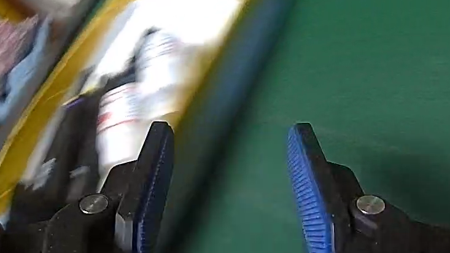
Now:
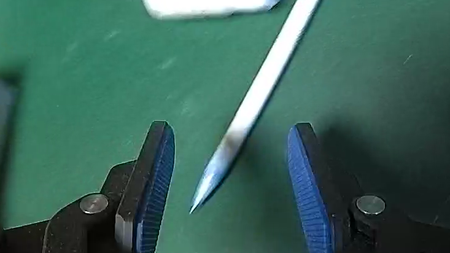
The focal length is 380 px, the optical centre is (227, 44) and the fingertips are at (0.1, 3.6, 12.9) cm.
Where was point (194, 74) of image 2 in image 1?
out of view
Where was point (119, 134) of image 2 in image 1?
[420, 54]
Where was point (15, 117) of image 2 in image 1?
[287, 23]
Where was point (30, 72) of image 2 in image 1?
out of view
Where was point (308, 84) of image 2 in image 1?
out of view
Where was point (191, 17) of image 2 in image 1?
out of view
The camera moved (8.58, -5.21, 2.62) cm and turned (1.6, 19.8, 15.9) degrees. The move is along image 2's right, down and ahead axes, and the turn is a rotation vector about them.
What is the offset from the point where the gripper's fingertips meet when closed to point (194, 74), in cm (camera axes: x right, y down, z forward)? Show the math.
Same point in image 1: out of view, so can't triangulate
Estimated depth ~ 17.4 cm
Right of the camera = (x - centre x) * depth / focal length = (194 - 227) * 17.4 / 380 = -1.5 cm
Down from the camera = (y - centre y) * depth / focal length = (74 - 44) * 17.4 / 380 = 1.4 cm
Offset = (right, down, depth) - fingertips = (-1.5, 1.4, 17.4) - (0.1, 3.6, 12.9) = (-1.6, -2.2, 4.5) cm
If I closed now, would that point be between the fingertips? no
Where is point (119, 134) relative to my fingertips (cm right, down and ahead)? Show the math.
Same point in image 1: (420, 54)
Lens distortion: too large to triangulate
Estimated depth ~ 17.7 cm
Right of the camera ~ -5.3 cm
Down from the camera ~ 4.4 cm
Offset = (right, down, depth) - fingertips = (-5.3, 4.4, 17.7) - (0.1, 3.6, 12.9) = (-5.4, 0.8, 4.8) cm
If I closed now, would that point be between the fingertips? no
